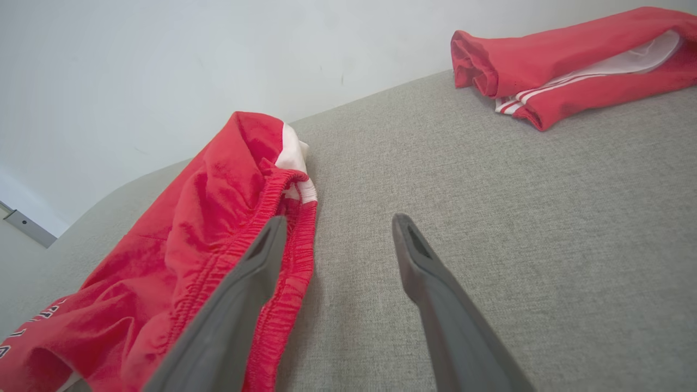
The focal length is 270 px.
Q1. What's the range from the camera to the spot at pixel [295, 232]? Use centimeters. Just the number.
A1. 20.0

Q2. Identify the one closer to the camera: the spot at pixel [481, 239] or the spot at pixel [507, 118].
A2. spot at pixel [481, 239]

Q3. How far away does the spot at pixel [264, 197] sit from the point where this was shot? Use centimeters. Just the number.
A3. 20.4

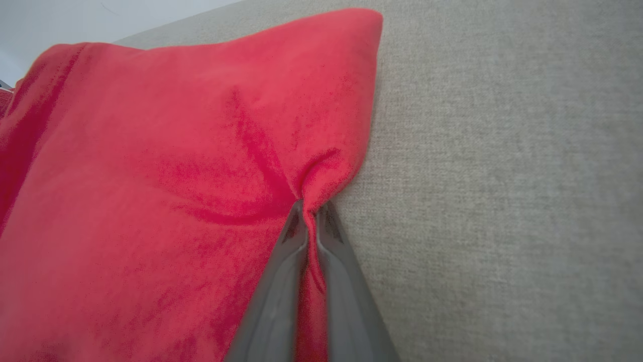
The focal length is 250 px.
Q4. What's the range from the camera to the spot at pixel [118, 121]? Use centimeters. Just the number.
A4. 13.7

Q5. Identify the one closer to the camera: the spot at pixel [414, 300] or the spot at pixel [441, 112].
A5. spot at pixel [414, 300]

Q6. How far away does the spot at pixel [413, 201] sit from the point where this was shot? Use centimeters. Just the number.
A6. 9.8

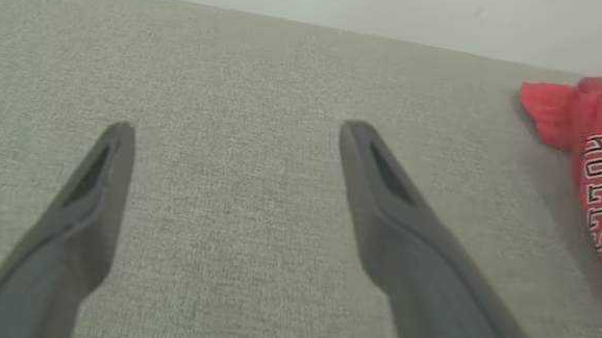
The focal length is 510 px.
Q7. What's the range from the camera to the spot at pixel [48, 337]? Use centimeters. Just the number.
A7. 6.7

Q8. Identify the one closer to the camera: the spot at pixel [174, 249] or the spot at pixel [541, 155].
A8. spot at pixel [174, 249]

Q9. How far away does the spot at pixel [530, 233] sit from the point where this was shot? Use centimeters. Just the number.
A9. 28.2

